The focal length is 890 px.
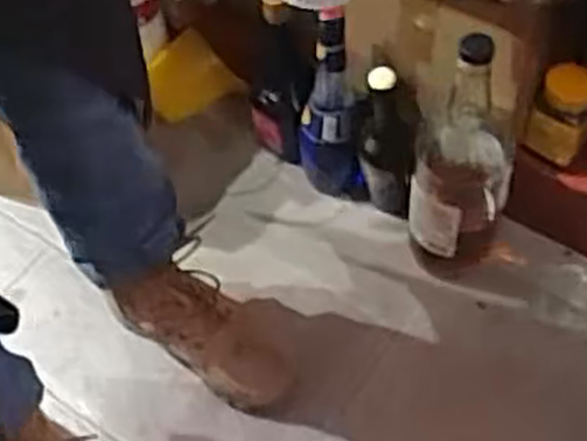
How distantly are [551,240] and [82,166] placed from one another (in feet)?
1.99

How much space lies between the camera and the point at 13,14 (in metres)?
0.60

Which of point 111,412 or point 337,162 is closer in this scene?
point 111,412

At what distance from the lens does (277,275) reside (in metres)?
1.09

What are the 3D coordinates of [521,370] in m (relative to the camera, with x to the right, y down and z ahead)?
(0.252, 0.166, 0.999)

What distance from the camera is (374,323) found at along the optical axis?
1.04m

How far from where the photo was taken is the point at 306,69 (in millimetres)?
1016

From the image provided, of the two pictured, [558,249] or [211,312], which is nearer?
[211,312]

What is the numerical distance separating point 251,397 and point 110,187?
11.84 inches

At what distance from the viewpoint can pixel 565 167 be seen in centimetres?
101.6

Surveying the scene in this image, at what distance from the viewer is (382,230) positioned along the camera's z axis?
1.10m

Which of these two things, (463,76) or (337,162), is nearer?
(463,76)

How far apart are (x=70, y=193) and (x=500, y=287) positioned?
0.53m

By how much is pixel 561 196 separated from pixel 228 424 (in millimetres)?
510

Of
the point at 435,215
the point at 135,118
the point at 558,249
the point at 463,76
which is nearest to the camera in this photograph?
the point at 135,118

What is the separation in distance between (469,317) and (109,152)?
0.49 meters

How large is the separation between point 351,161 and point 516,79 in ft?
0.96

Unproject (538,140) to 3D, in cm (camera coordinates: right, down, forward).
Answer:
(26.9, -8.8, 98.1)

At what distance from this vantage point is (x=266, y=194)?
3.784 feet

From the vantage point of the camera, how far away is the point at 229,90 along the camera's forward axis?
1192 millimetres

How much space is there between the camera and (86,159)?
0.73 metres

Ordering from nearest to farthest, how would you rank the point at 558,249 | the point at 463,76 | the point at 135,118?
the point at 135,118 < the point at 463,76 < the point at 558,249

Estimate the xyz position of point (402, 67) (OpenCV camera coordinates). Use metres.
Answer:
(0.117, -0.165, 0.961)
